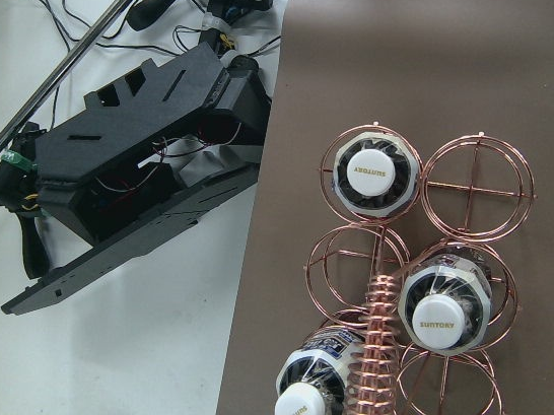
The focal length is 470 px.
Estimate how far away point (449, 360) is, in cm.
48.5
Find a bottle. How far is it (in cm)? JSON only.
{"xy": [312, 379], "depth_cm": 32.8}
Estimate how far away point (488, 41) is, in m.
0.488
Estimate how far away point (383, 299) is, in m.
0.335
